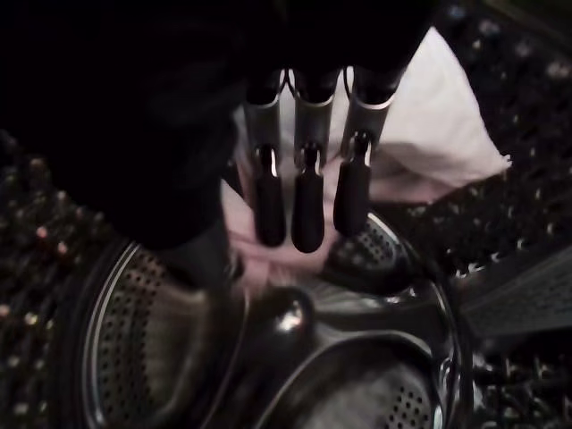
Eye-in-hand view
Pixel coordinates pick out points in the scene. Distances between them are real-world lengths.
The spot at (377, 240) lies at a distance from the spot at (60, 381) of about 469 mm.
A straight line from the spot at (139, 300) to the spot at (121, 341) would be 55 mm long.
Of the spot at (60, 381) and the spot at (377, 240), the shallower in depth is the spot at (60, 381).
Measured from the camera, the spot at (488, 244) sits behind the spot at (73, 294) by 56 mm.
From the lens, the spot at (121, 341) is about 365 mm away.
distance from the spot at (488, 244) to the spot at (73, 294) is roughly 563 mm
The camera sees the spot at (139, 300) at a depth of 392 mm.
